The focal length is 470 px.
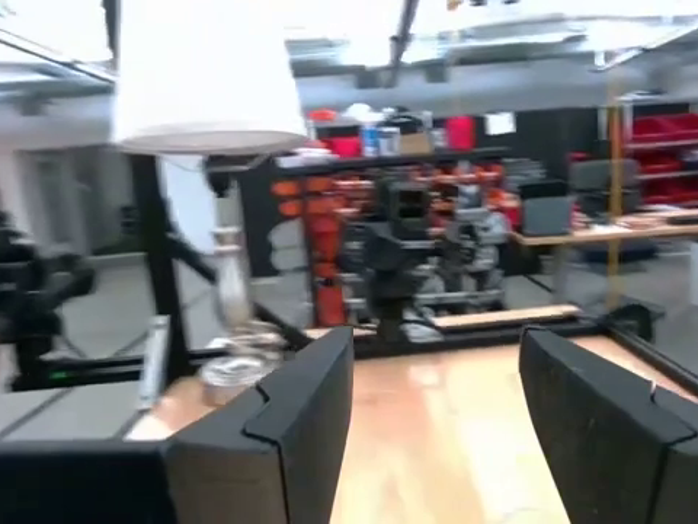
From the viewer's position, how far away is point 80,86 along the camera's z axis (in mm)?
5287

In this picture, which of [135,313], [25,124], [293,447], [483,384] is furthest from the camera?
[25,124]

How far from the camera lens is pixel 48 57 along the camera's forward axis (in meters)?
4.854

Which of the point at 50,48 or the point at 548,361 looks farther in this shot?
the point at 50,48

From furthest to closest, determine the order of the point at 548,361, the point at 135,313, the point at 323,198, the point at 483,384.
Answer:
the point at 135,313
the point at 323,198
the point at 483,384
the point at 548,361

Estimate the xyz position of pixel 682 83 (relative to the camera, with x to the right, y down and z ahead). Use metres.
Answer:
(3.554, -1.900, 4.657)

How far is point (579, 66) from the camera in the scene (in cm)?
477.8

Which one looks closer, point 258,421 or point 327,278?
point 258,421

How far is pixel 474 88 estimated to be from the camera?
486.6 centimetres

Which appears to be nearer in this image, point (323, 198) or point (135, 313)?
point (323, 198)

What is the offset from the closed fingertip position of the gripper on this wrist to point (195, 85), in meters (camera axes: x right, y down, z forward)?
(-0.195, -0.222, 0.447)

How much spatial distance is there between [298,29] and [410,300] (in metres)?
4.398

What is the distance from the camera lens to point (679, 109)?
14.723 ft

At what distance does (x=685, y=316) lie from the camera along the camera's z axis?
9.424 ft

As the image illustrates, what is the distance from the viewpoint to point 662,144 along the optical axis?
408.0 centimetres

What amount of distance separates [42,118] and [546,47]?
17.774 ft

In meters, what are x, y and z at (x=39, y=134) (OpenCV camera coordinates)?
(-3.302, -1.368, 5.314)

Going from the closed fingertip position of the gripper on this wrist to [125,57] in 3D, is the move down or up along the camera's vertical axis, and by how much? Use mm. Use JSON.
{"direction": "up", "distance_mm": 260}

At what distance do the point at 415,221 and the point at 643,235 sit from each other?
1.933 meters

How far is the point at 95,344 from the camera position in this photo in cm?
343.7

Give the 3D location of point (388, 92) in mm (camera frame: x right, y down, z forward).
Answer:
(430, -1774, 4893)

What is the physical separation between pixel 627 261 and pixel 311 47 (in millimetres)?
3654

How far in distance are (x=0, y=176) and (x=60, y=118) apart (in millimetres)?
890

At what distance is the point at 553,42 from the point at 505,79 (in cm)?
61.4

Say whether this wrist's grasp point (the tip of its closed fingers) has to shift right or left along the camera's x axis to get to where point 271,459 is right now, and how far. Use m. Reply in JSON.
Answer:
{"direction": "left", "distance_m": 0.029}

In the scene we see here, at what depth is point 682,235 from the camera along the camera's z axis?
2075mm

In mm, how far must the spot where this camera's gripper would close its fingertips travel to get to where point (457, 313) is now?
2303
